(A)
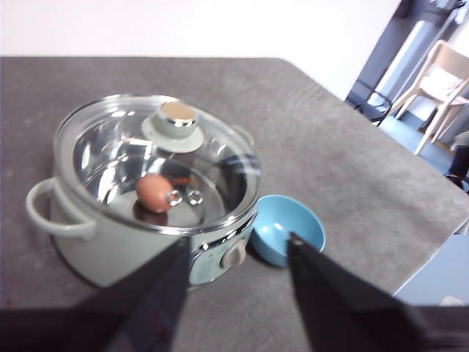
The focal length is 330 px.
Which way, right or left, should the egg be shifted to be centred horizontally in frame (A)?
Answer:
Right.
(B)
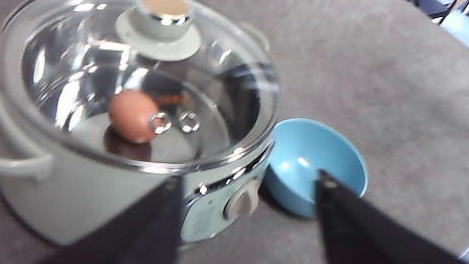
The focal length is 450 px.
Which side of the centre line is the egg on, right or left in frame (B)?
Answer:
Left.
